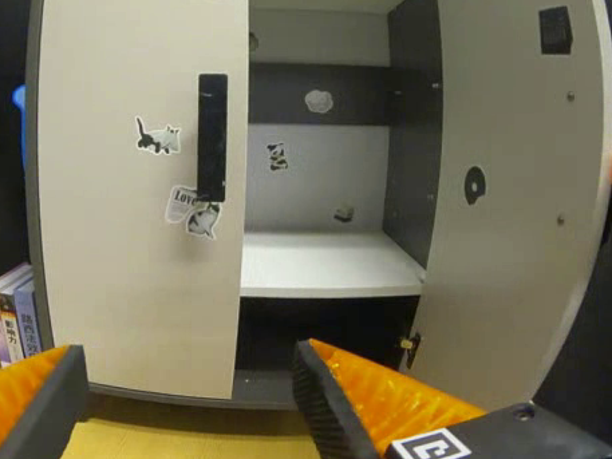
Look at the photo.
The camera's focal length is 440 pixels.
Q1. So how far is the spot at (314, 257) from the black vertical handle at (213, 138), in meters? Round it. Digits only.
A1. 0.32

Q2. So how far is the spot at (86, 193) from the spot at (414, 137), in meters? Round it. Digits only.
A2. 0.48

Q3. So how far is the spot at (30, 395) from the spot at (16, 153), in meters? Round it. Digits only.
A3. 0.92

